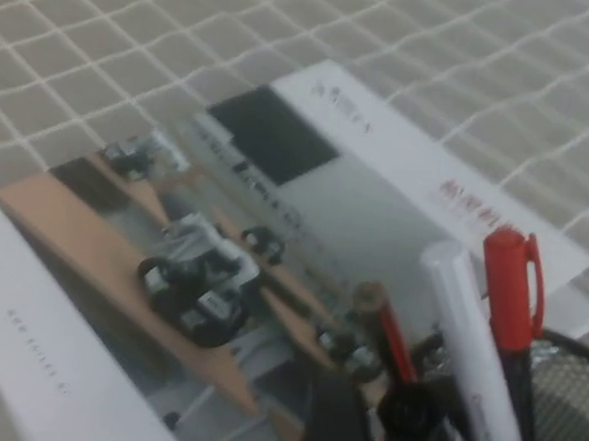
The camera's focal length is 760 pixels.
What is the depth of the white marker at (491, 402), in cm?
24.8
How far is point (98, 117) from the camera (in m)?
0.50
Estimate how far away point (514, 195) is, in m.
0.48
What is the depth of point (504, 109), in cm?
53.7
